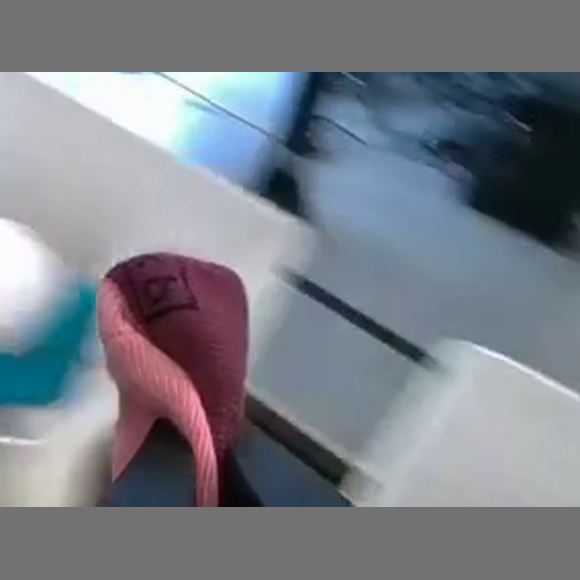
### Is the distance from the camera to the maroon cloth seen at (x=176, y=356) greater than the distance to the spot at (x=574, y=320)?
no

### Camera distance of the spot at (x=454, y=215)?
2.888 m

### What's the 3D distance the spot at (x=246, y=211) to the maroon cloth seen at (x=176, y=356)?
0.444 m

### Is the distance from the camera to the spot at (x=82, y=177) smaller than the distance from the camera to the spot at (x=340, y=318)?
yes

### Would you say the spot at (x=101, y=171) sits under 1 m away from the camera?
yes

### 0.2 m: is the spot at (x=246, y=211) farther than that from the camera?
yes

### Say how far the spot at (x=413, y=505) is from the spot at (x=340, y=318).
1.654 m

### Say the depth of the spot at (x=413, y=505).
0.536 m

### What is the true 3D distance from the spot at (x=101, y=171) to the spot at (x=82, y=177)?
0.024 m

